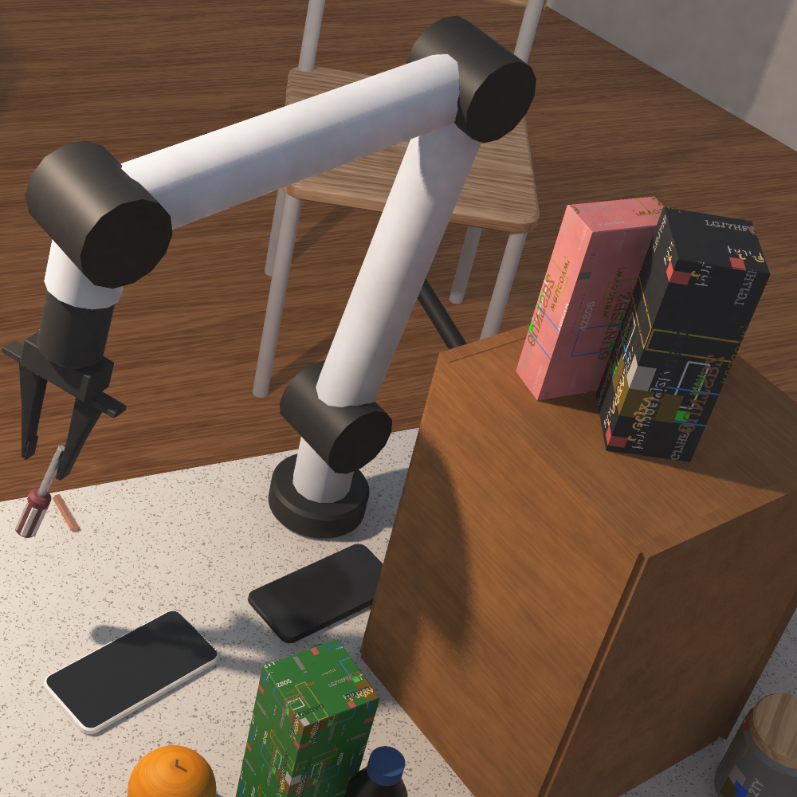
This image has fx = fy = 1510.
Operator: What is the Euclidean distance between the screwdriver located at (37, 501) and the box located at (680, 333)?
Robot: 60 centimetres
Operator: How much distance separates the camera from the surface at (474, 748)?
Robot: 139 centimetres
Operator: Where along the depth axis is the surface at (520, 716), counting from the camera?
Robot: 132 centimetres
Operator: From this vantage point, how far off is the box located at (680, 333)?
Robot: 114 centimetres
